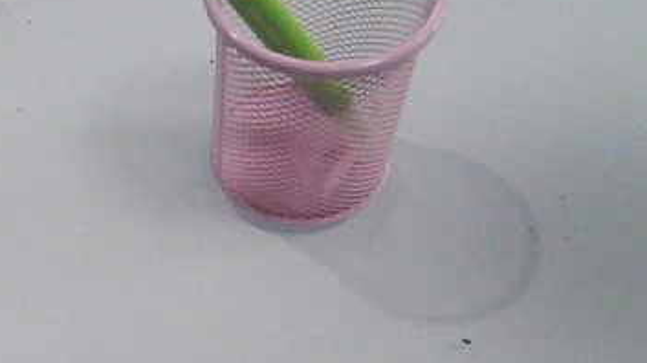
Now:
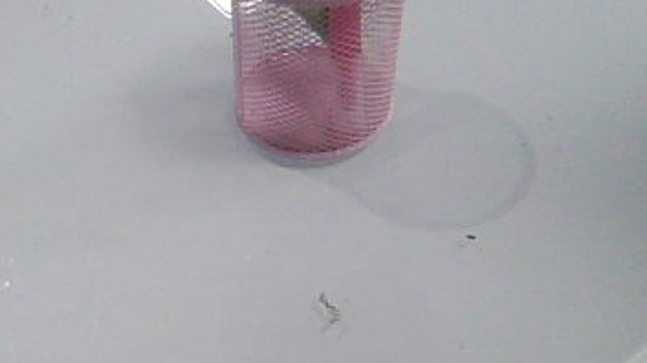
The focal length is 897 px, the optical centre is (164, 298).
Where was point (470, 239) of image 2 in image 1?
[464, 343]
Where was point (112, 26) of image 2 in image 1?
[78, 36]
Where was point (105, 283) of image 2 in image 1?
[51, 361]
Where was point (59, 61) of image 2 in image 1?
[14, 75]
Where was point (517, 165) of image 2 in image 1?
[521, 254]
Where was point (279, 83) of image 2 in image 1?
[265, 147]
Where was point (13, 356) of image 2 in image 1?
out of view
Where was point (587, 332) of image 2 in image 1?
out of view
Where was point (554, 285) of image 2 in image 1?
out of view
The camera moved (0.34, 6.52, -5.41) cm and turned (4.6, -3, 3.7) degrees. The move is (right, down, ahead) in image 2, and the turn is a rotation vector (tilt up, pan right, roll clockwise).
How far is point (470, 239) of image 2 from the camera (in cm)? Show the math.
Match in image 1: (464, 343)
Lens distortion: small
Corrected for the turn = (464, 343) rotated by (-4.6, 3, -3.7) degrees = (524, 396)
Disparity in y = 396 - 239 = 157 px
Pixels from centre = 396 - 298 = 98 px
Depth = (focal length * move down - pixels from centre * move ahead) / disparity = (897 * 6.52 - 98 * (-5.41)) / 157 = (5848.44 - (-530.18)) / 157 = 6378.62 / 157 = 40.6 cm
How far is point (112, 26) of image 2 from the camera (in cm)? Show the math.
Match in image 1: (78, 36)
Lens distortion: small
Corrected for the turn = (78, 36) rotated by (-4.6, 3, -3.7) degrees = (112, 118)
Disparity in y = 118 - 26 = 92 px
Pixels from centre = 118 - 298 = -180 px
Depth = (focal length * move down - pixels from centre * move ahead) / disparity = (897 * 6.52 - (-180) * (-5.41)) / 92 = (5848.44 - 973.8) / 92 = 4874.64 / 92 = 53.0 cm
